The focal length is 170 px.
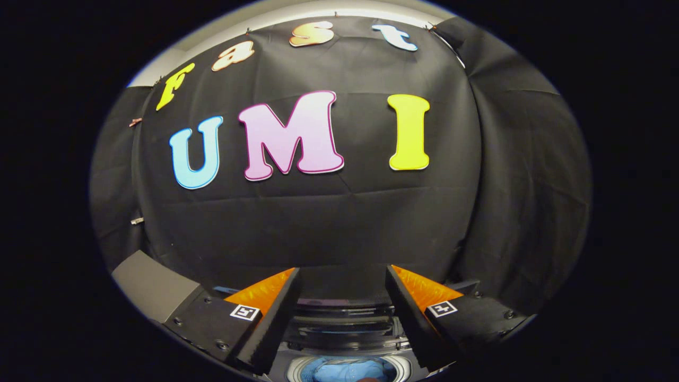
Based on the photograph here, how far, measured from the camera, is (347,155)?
52.6cm

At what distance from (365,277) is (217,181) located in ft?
2.413

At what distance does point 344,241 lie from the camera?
0.607 metres

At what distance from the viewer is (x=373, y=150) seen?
0.523 m

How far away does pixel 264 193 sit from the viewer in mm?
555

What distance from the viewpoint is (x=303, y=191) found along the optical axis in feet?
1.827

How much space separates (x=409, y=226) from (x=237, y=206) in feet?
2.100

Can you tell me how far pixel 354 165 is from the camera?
0.536 m

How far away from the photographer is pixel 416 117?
48.9 centimetres

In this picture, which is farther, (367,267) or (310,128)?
(367,267)

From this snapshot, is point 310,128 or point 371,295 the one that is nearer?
point 310,128

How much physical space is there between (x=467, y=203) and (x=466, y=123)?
370mm

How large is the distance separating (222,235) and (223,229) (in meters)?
0.037

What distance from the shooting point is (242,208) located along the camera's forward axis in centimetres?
56.7

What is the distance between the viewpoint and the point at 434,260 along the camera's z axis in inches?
25.35

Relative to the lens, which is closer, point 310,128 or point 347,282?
point 310,128

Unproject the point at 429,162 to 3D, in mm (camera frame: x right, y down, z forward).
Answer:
(295, -142, 534)

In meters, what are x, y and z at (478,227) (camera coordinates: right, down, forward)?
(0.560, 0.136, 0.549)

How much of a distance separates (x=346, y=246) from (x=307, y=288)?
1.010 feet

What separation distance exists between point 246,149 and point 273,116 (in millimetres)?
159

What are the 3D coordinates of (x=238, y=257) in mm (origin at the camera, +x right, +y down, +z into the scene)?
(-456, 296, 621)
